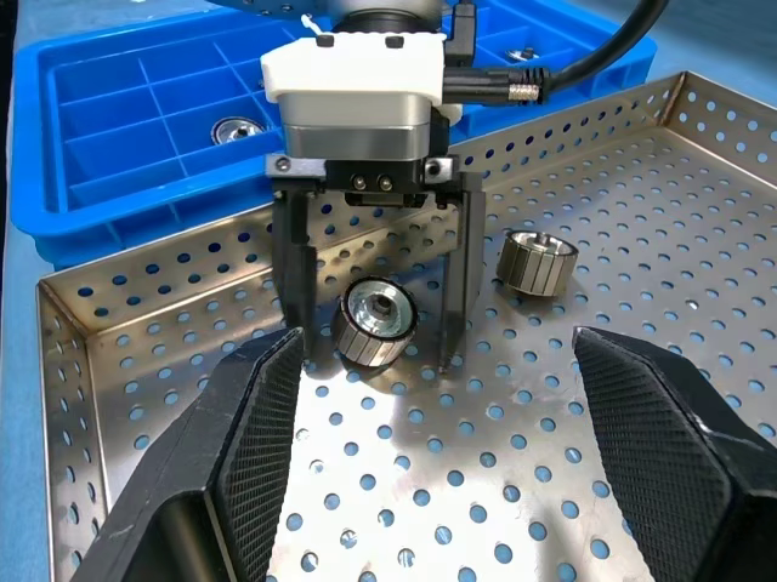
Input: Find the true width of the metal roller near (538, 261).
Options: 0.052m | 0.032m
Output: 0.032m
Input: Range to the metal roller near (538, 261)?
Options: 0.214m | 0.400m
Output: 0.214m
